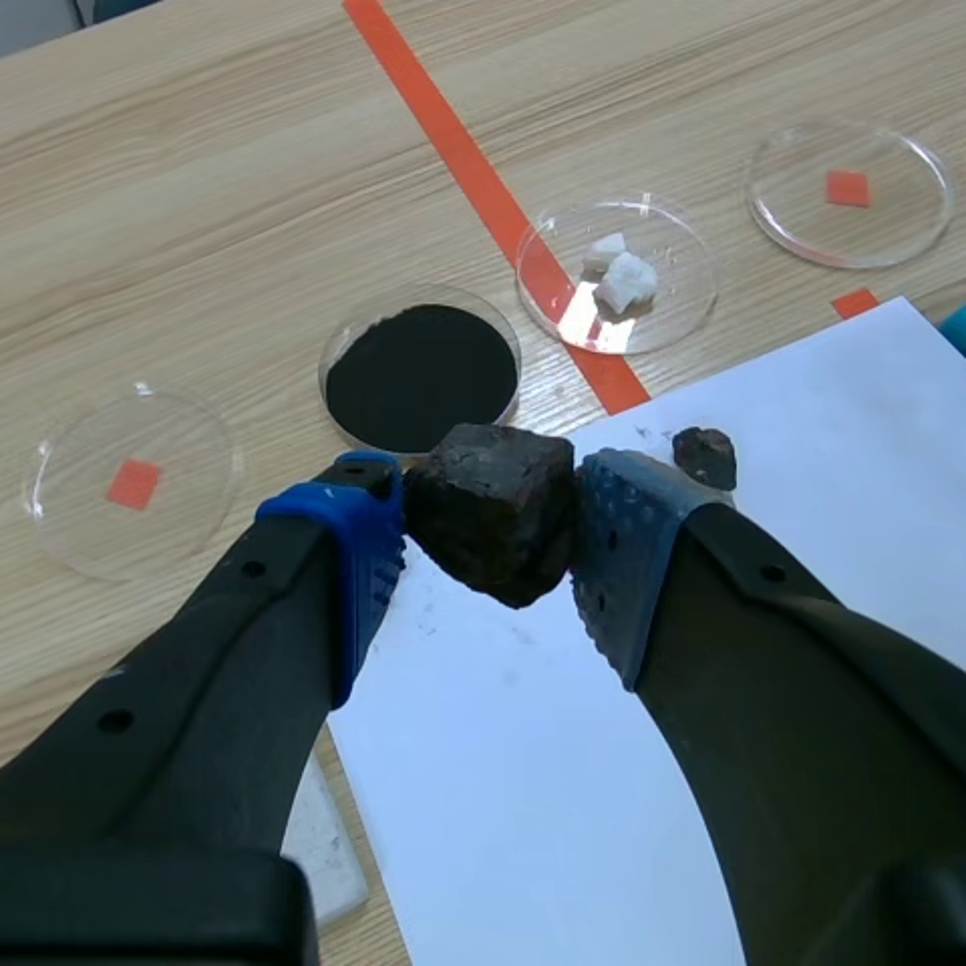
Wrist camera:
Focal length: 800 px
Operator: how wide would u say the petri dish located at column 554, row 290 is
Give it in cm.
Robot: 8.9 centimetres.
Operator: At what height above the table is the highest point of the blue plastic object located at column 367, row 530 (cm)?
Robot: 18.2 centimetres.
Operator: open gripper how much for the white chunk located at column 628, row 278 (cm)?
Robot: 2.7 centimetres.
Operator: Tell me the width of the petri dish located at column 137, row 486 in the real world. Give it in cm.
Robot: 9.2 centimetres.
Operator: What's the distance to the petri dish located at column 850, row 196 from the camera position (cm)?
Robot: 37.4 centimetres.
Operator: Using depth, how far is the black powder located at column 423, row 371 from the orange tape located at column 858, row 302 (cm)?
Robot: 19.6 centimetres.
